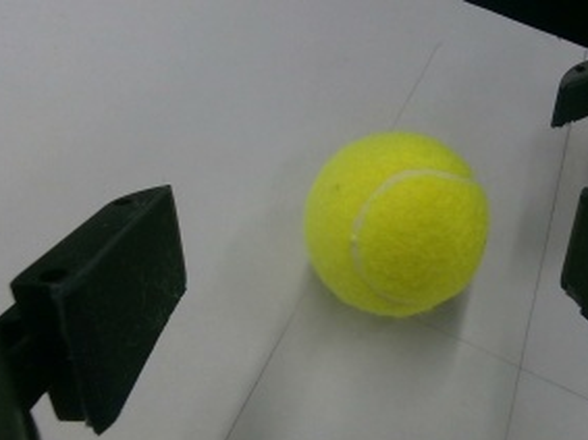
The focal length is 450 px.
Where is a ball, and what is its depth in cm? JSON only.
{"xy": [395, 223], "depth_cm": 13.7}
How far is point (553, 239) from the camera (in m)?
0.22
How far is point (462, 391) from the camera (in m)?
0.17
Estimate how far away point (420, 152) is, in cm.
14.5
